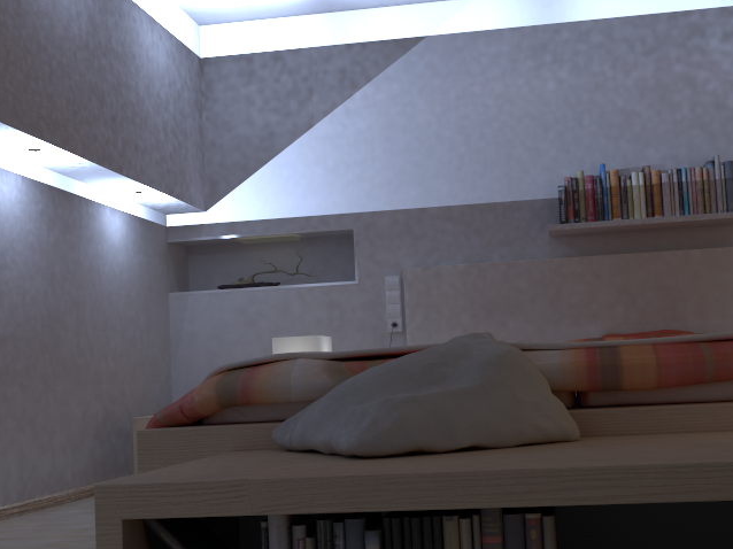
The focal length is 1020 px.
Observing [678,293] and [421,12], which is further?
[421,12]

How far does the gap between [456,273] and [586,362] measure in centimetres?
293

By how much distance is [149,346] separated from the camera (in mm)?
5180

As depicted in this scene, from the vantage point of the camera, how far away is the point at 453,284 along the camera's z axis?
5079 millimetres

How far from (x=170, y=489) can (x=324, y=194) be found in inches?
153

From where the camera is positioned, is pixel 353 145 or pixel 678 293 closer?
pixel 678 293

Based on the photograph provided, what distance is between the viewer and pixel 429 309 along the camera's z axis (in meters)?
5.09

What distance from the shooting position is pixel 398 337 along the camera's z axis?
17.1 feet

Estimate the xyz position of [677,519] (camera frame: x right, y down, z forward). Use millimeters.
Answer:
(596, 471, 1914)

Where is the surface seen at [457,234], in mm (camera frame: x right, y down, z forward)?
(468, -202, 5202)

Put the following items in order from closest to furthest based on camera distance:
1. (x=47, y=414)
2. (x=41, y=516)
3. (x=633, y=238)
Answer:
1. (x=41, y=516)
2. (x=47, y=414)
3. (x=633, y=238)

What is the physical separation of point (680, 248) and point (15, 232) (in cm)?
306

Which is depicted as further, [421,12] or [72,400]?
[421,12]

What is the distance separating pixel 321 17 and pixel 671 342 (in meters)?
3.66

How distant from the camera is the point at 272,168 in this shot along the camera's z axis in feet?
17.8

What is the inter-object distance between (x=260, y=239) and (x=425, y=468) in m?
4.04

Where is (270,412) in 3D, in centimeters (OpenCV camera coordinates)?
(-22, 32, 232)

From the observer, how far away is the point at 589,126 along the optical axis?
5122mm

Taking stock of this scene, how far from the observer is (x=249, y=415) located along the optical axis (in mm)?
2334

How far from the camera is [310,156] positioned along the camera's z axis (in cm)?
539

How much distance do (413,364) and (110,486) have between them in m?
0.69

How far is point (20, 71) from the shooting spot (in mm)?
3690

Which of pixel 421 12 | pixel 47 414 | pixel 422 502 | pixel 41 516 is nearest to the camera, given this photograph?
pixel 422 502
